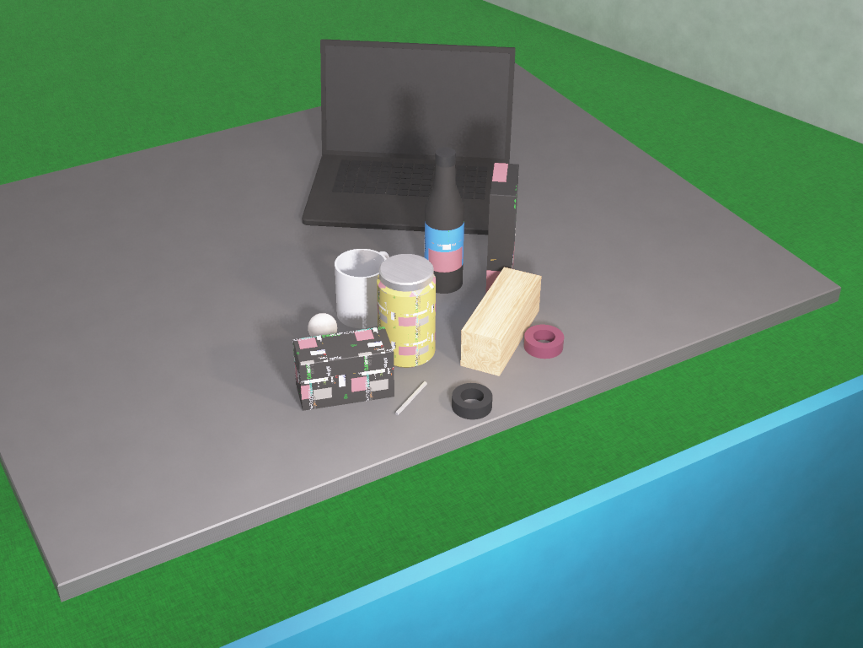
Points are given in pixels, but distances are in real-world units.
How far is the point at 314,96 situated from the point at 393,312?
2970mm

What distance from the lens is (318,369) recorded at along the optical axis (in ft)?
5.520

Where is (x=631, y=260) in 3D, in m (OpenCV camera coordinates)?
(0.323, -0.103, 2.023)

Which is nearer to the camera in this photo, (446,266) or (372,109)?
(446,266)

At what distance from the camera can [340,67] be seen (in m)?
2.200

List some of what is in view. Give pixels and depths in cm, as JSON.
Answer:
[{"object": "mug", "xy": [357, 287], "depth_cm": 182.6}]

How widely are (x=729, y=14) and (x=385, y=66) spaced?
263.1 cm

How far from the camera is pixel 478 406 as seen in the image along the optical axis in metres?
1.700

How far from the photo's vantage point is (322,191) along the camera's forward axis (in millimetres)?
2167

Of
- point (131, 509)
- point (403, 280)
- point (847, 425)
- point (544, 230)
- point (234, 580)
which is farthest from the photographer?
point (234, 580)

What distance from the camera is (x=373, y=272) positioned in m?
1.895

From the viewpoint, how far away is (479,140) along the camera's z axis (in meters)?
2.236

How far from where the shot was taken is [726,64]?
179.88 inches

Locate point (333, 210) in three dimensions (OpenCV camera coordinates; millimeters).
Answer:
(-166, -191, 2116)

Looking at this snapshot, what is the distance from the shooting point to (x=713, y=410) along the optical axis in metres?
3.173

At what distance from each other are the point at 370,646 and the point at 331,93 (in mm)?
1248

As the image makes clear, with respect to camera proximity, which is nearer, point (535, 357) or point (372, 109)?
point (535, 357)

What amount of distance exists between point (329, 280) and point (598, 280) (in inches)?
16.65
